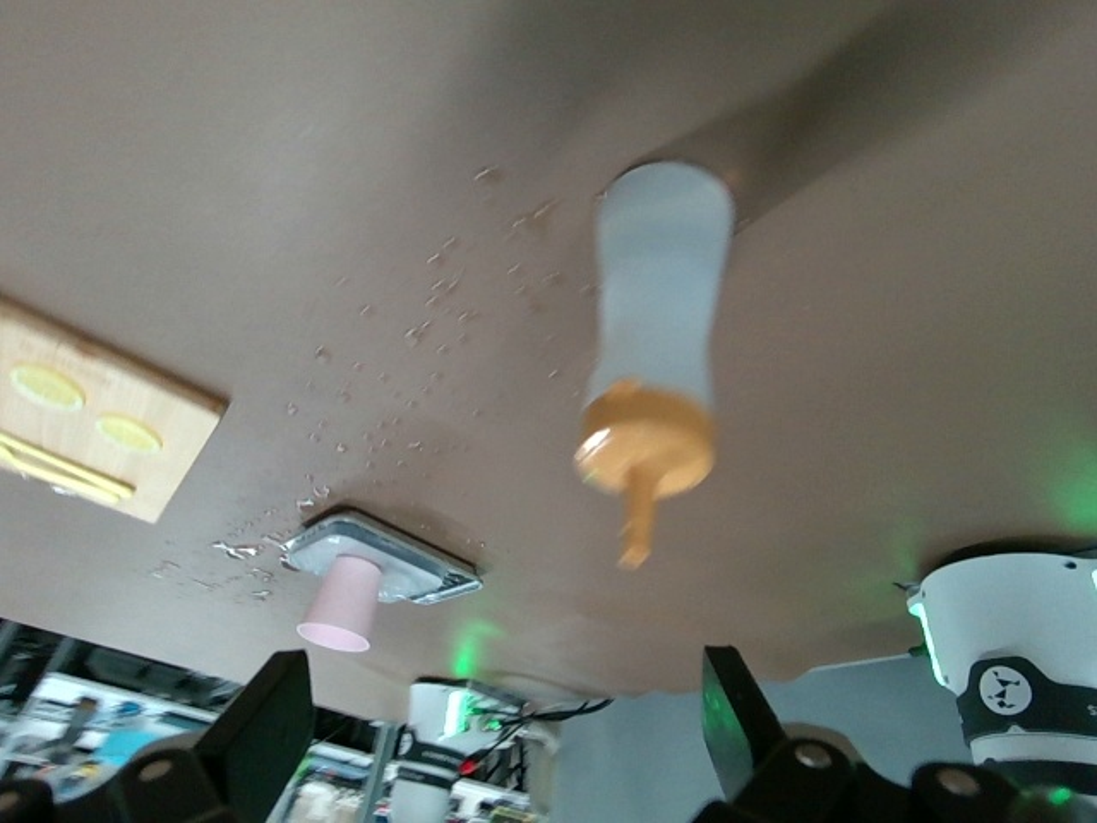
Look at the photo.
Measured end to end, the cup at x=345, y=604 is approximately 10 cm.
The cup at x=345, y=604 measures 6 cm across.
